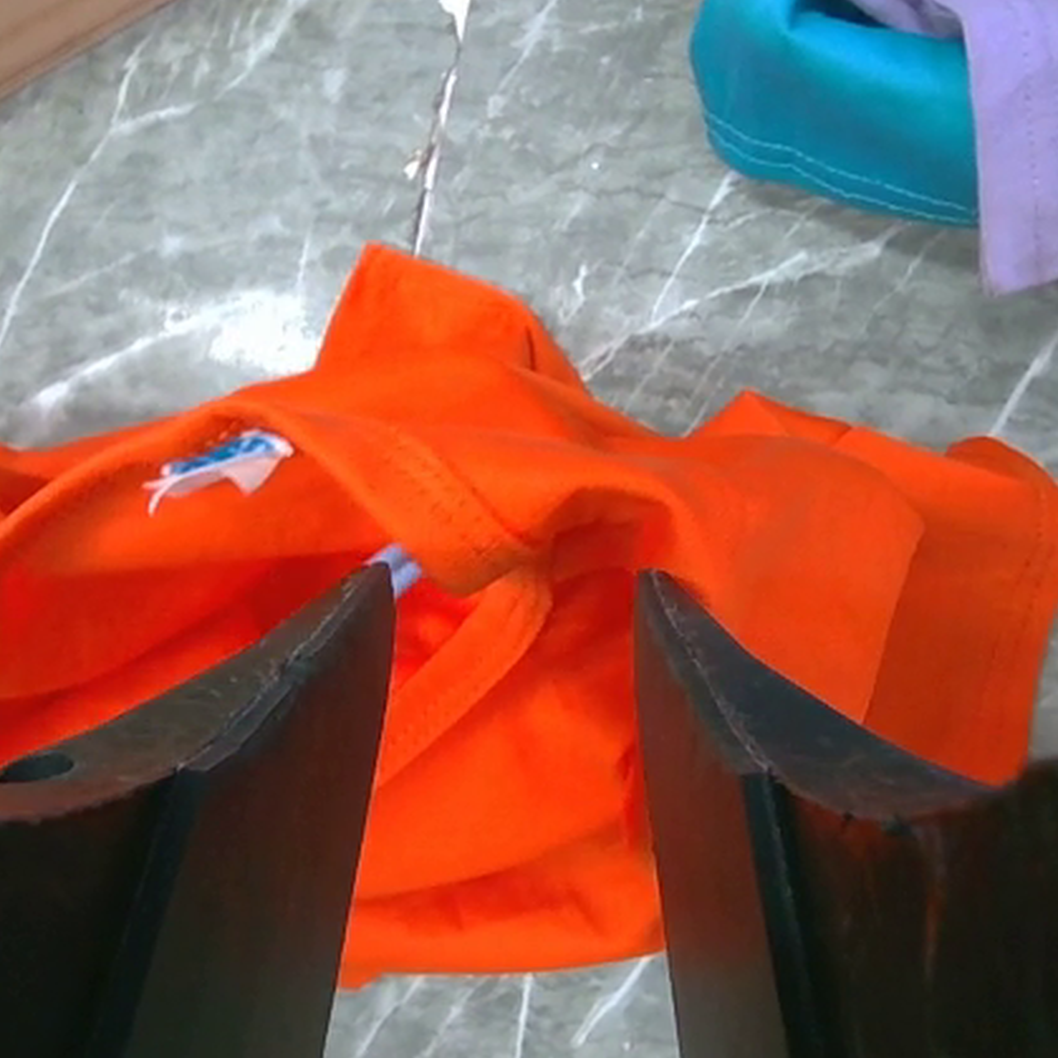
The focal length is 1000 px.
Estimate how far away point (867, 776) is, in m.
0.074
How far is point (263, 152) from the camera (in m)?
0.322
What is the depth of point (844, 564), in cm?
18.9
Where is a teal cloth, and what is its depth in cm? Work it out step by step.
Location: (839, 87)
Endpoints: (694, 30), (973, 167)
Size in the image = sqrt((973 - 694)^2 + (167 - 30)^2) = 311 px
Physical size ≈ 8.0 cm
Distance from the camera = focal length * physical size / size in the image = 1000 * 8.0 / 311 = 25.7 cm
